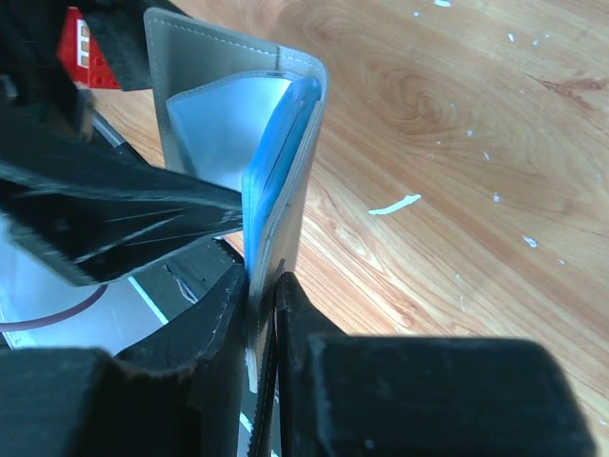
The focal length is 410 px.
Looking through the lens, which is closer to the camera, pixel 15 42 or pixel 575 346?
pixel 15 42

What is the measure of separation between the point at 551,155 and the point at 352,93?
109 millimetres

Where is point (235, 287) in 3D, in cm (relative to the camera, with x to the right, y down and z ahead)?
(-2.0, 1.7, 11.8)

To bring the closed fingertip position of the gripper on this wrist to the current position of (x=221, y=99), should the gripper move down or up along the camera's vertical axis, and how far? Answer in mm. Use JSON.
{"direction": "up", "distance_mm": 71}

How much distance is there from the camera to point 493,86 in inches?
7.89

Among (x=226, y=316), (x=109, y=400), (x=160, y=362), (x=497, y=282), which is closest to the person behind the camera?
(x=109, y=400)

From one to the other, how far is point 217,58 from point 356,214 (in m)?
0.133

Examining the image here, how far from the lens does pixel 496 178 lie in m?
0.208

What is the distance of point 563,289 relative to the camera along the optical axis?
200mm

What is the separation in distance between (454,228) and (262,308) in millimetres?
142

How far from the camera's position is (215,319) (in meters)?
0.093

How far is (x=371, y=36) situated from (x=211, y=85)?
0.110m

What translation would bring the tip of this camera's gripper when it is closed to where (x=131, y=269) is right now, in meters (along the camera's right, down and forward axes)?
(-0.058, 0.001, 0.021)

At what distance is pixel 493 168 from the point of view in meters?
0.208

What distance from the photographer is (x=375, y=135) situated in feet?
0.788

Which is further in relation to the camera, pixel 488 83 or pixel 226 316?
pixel 488 83

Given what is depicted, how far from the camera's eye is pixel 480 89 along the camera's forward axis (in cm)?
20.4

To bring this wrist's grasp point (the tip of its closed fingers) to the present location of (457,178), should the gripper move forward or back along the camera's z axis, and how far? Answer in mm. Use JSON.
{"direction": "forward", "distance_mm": 70}

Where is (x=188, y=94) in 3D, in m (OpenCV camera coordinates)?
(-0.051, -0.059, 0.175)

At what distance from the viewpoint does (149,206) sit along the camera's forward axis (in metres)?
0.151

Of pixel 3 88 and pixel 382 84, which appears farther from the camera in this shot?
pixel 382 84

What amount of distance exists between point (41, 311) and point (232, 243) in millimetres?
484

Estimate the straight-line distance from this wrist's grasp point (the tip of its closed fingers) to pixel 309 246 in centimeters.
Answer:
13.6

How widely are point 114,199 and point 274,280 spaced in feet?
0.194

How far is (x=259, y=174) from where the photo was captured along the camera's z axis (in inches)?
4.32

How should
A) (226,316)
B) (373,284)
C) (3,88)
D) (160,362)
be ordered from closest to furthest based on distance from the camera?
1. (160,362)
2. (226,316)
3. (3,88)
4. (373,284)

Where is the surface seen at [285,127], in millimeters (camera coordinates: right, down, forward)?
(-6, -30, 122)
